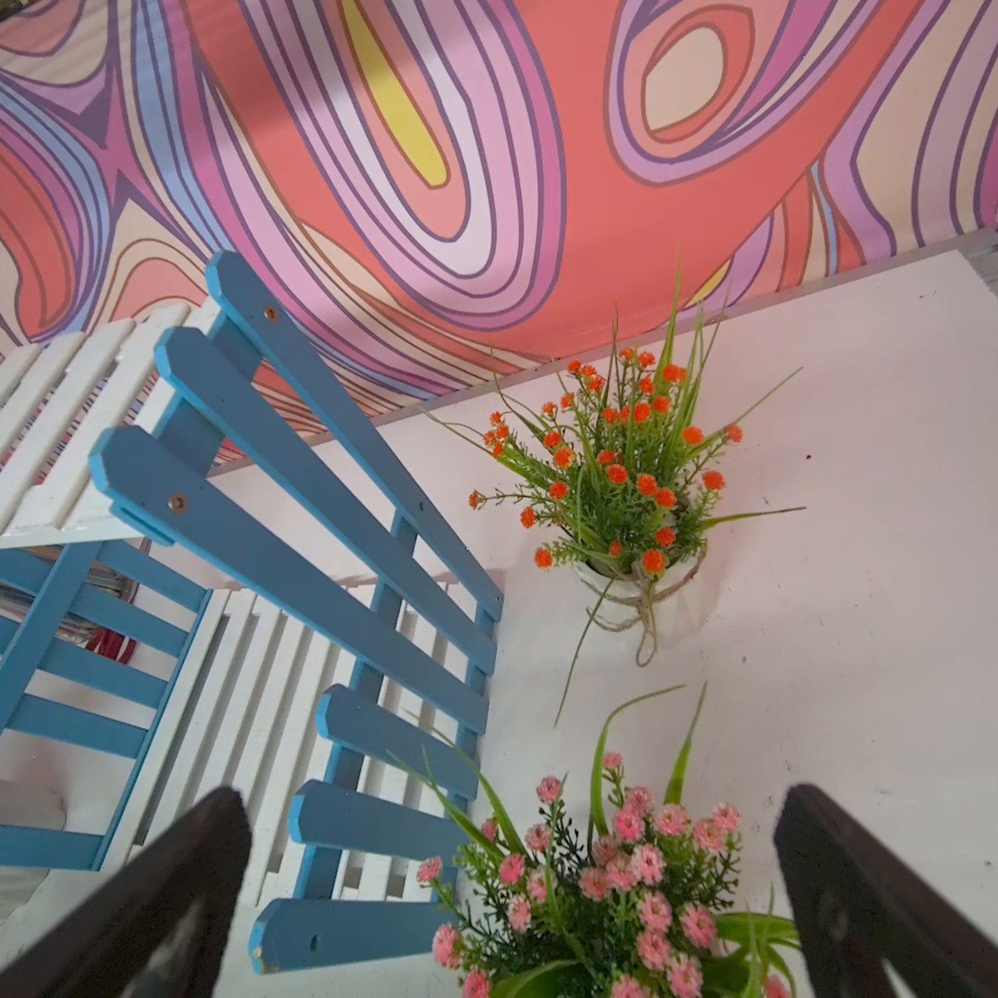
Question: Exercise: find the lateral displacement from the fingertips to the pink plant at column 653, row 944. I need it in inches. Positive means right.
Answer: 1.6

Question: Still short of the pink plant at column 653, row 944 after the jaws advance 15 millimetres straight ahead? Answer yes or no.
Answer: yes

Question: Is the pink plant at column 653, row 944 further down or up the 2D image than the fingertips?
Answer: down

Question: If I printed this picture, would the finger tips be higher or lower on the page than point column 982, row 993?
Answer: higher

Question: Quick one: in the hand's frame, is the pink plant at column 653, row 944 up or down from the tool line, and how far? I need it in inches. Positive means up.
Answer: -4.3

